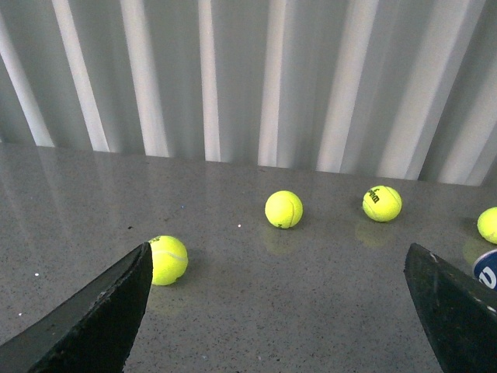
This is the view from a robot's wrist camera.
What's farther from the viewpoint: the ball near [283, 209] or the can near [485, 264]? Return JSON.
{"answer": "ball"}

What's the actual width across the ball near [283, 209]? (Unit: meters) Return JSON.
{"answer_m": 0.065}

